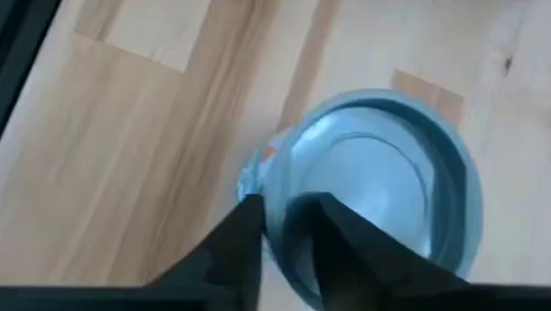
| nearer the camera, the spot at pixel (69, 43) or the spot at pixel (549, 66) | the spot at pixel (69, 43) |
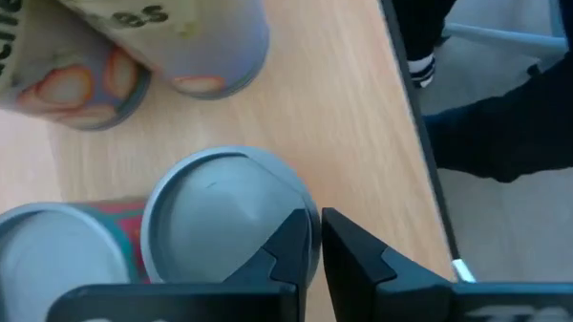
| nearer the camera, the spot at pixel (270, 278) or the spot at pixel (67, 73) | the spot at pixel (270, 278) |
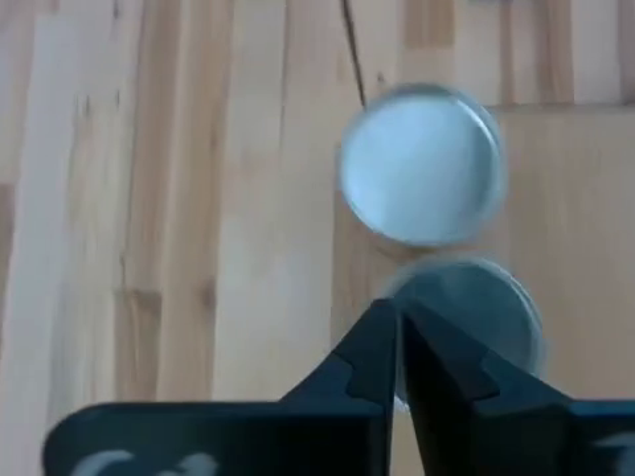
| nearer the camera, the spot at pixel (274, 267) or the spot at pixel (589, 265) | the spot at pixel (589, 265) |
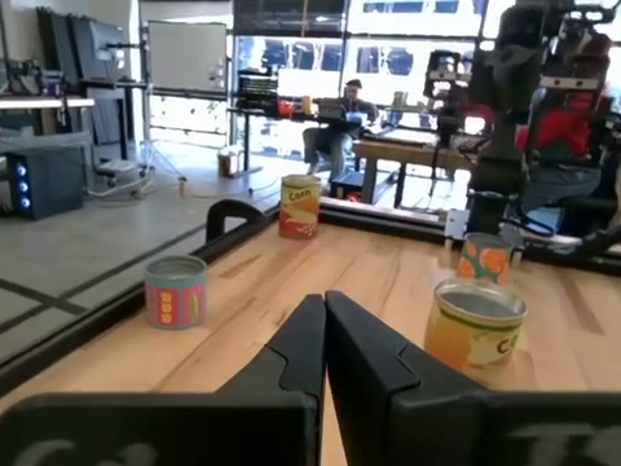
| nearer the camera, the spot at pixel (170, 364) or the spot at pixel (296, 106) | the spot at pixel (170, 364) |
